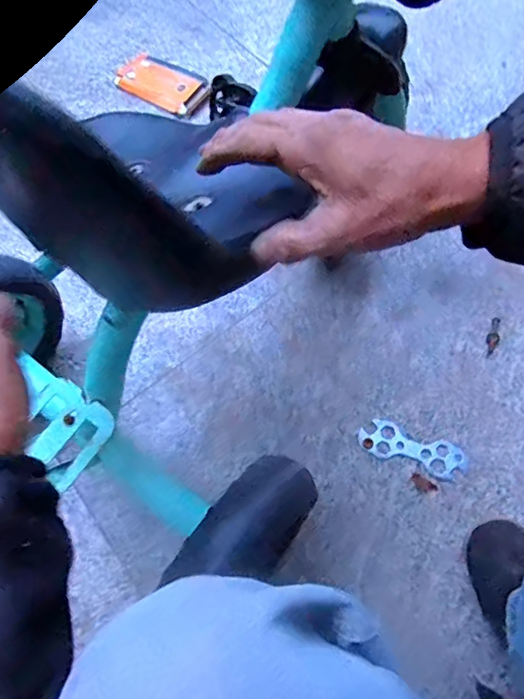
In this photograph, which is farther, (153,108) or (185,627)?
(153,108)

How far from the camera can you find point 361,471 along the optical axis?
22.93 inches

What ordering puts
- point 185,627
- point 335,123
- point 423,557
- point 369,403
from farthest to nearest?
point 369,403
point 423,557
point 335,123
point 185,627

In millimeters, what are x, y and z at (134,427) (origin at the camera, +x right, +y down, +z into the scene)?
(-157, 96, 616)

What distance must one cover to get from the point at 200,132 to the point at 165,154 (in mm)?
43

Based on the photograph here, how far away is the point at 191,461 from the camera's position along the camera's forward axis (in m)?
0.586

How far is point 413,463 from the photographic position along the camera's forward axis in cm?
58.4

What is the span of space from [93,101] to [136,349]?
18.16 inches

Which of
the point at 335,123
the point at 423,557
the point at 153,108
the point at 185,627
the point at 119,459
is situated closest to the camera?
the point at 185,627

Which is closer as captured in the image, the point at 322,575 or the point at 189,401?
the point at 322,575

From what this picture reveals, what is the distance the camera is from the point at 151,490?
0.493 m

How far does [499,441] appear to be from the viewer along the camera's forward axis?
23.14 inches

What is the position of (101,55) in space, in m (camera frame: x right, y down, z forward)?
(-0.279, -0.510, 0.866)

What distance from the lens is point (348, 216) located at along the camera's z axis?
260mm

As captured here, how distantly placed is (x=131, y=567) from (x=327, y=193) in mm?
476

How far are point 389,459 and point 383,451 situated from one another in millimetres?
11

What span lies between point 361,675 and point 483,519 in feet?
1.295

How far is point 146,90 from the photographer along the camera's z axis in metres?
0.820

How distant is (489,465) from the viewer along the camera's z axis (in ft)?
1.897

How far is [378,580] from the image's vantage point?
0.534m

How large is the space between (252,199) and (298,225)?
0.408 ft

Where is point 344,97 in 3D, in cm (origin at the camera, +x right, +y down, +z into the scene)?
(7.9, -24.1, 47.8)
